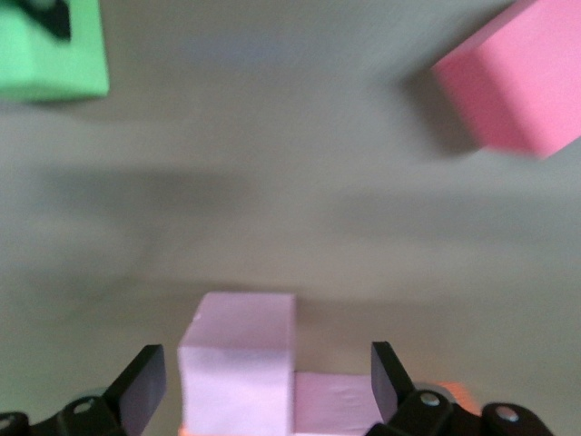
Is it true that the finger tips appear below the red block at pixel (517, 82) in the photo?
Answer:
yes
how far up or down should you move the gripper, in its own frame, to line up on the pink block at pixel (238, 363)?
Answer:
0.021 meters down
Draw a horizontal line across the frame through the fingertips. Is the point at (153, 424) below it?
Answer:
yes
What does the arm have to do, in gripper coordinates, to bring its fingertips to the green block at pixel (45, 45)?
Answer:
0.104 meters left, 0.140 meters up, 0.015 meters forward
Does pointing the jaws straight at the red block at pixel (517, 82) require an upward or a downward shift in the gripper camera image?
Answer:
up
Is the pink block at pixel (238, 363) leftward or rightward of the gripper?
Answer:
left
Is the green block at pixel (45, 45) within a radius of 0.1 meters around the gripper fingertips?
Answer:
no
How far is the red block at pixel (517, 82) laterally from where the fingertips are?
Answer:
0.108 meters right
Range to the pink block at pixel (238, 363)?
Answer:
0.190 meters
